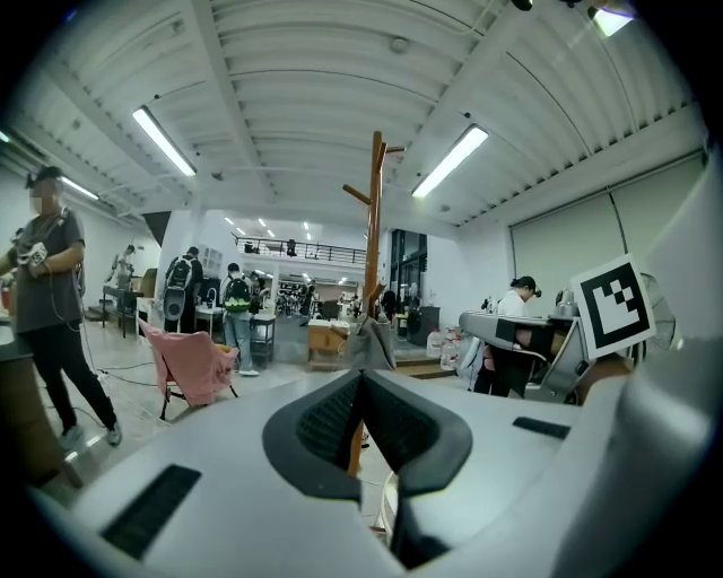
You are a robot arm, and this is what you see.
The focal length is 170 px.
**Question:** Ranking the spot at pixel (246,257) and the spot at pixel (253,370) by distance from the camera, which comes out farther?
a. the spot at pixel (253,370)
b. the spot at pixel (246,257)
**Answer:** b.

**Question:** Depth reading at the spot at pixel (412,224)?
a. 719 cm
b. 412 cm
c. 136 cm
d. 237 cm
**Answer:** b.

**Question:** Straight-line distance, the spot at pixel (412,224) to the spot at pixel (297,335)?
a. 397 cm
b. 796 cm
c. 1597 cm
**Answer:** a.

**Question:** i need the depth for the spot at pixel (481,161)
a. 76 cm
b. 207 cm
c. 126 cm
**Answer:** b.

